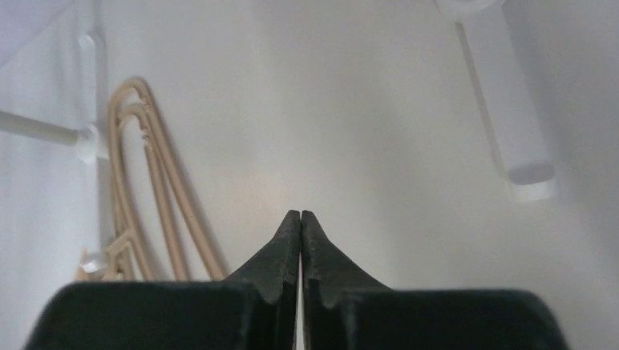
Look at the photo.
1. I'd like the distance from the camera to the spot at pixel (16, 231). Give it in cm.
approximately 58.5 centimeters
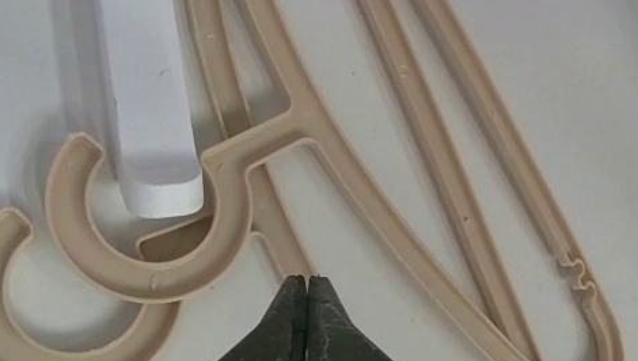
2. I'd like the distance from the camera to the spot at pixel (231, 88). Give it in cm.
approximately 26.5 centimeters
